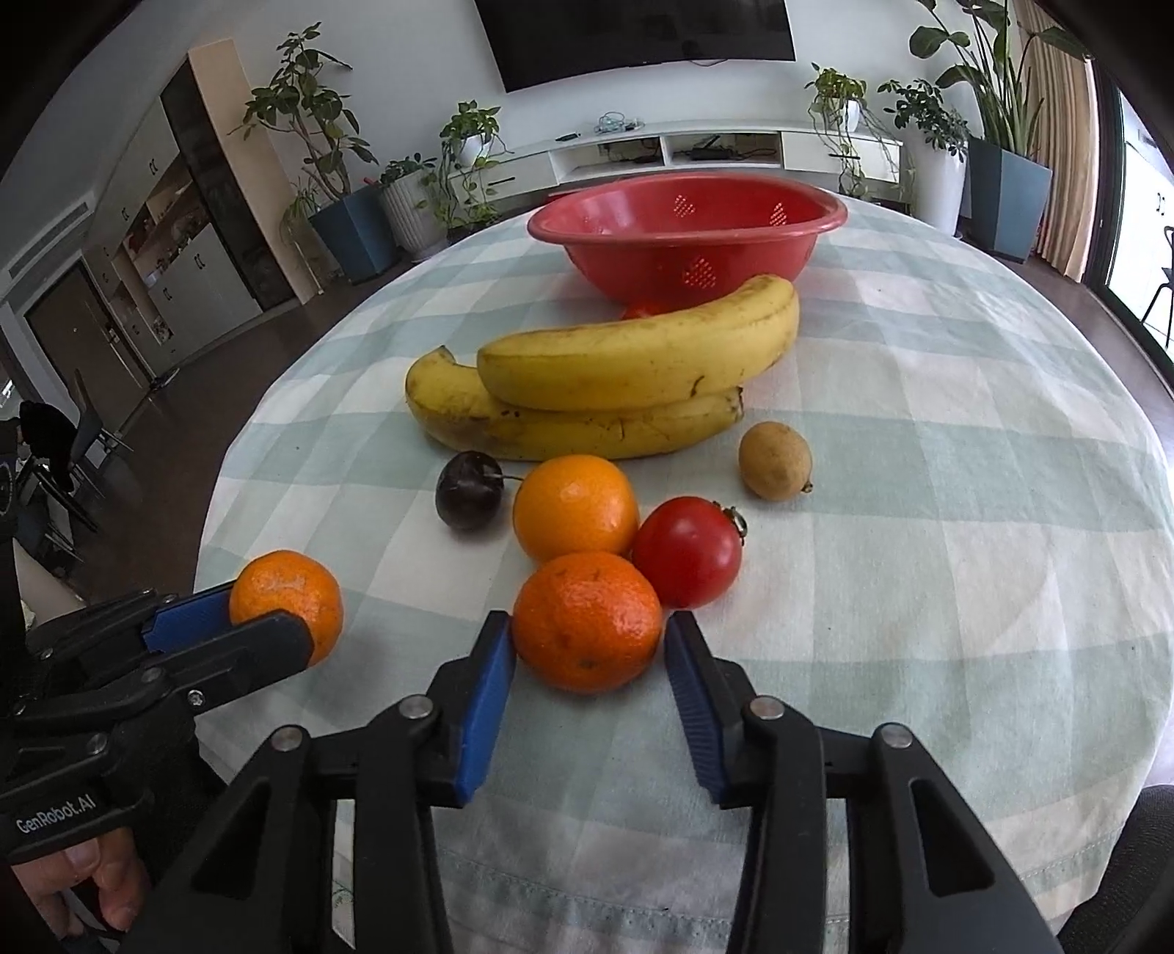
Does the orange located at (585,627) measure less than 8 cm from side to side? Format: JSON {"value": true}
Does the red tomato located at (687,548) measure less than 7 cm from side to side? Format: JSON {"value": true}
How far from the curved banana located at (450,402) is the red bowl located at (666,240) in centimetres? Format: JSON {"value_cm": 11.4}
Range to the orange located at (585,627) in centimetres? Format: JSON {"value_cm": 10.0}
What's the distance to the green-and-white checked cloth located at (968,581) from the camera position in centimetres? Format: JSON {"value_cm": 10.7}
